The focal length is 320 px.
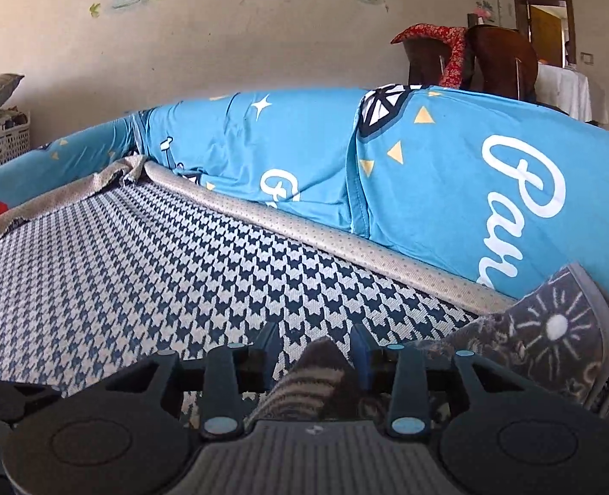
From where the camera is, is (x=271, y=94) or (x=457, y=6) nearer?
(x=271, y=94)

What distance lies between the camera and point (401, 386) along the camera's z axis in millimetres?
69

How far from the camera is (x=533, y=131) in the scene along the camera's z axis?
0.670 feet

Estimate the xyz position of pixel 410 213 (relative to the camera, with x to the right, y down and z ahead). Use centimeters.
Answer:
(10.2, -3.3, 29.5)

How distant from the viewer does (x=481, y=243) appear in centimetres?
25.1

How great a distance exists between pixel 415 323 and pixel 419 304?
2.6 centimetres

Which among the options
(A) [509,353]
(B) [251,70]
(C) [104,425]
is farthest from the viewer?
(B) [251,70]

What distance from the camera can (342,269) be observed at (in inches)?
12.14

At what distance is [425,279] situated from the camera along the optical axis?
0.267 m

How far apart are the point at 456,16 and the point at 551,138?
225.0cm

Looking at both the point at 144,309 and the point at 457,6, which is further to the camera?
the point at 457,6

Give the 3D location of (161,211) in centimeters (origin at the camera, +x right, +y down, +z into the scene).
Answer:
(-24.2, -6.2, 50.2)

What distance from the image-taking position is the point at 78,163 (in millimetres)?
637

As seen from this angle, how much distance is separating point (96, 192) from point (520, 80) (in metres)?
1.452

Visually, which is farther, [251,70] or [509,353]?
[251,70]

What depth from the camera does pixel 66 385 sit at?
205 mm

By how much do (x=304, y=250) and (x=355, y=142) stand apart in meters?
0.129

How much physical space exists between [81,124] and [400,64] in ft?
5.403

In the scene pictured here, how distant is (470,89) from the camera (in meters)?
1.123

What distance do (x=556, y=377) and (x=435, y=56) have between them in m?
1.556

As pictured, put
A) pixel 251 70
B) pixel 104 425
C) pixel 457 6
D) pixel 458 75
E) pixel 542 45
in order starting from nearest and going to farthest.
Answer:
pixel 104 425, pixel 458 75, pixel 251 70, pixel 457 6, pixel 542 45

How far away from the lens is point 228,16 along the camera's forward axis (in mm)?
1091

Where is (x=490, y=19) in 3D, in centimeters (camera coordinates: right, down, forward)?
(147.9, -186.4, 174.7)
